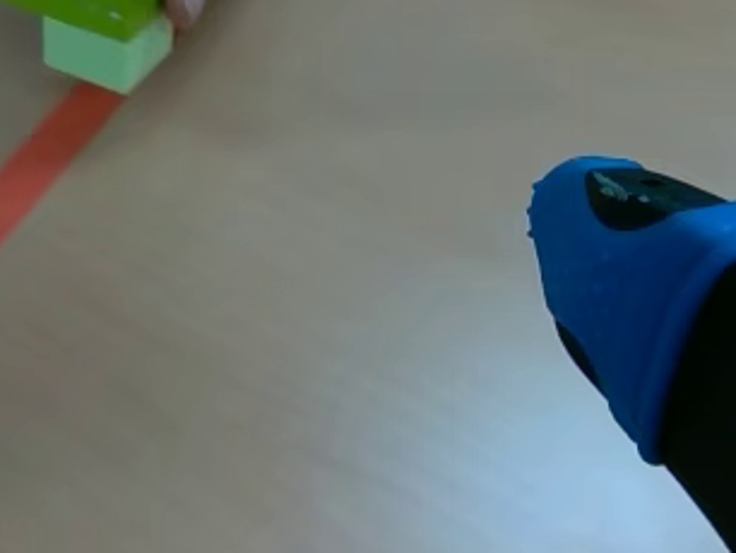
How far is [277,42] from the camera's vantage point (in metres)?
0.359

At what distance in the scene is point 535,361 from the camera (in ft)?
0.996

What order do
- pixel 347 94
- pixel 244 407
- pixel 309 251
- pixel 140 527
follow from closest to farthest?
pixel 140 527 → pixel 244 407 → pixel 309 251 → pixel 347 94

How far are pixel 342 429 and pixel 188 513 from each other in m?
0.051

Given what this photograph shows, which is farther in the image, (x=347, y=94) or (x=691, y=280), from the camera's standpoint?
(x=347, y=94)

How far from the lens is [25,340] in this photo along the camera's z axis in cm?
28.8

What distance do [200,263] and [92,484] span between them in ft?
0.257

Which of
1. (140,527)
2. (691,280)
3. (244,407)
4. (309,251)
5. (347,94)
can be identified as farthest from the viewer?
(347,94)

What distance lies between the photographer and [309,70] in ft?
1.159

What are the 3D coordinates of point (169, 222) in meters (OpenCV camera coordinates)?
(-0.067, -0.018, 0.314)

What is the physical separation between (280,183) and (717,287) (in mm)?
246

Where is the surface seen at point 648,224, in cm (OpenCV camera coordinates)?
(2.7, -0.5, 9.7)

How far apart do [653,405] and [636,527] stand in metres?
0.195

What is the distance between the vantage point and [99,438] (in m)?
0.276

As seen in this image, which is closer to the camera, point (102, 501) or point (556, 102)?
point (102, 501)

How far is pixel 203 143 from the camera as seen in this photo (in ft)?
1.087

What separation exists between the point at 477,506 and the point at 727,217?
0.200 meters

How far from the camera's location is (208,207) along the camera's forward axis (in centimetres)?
31.9

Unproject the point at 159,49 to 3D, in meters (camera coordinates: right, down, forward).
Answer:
(-0.074, -0.081, 0.323)

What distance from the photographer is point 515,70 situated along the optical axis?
0.363 meters

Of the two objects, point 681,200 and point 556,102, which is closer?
point 681,200

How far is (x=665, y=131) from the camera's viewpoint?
0.355m

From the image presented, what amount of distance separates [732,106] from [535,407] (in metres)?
0.149
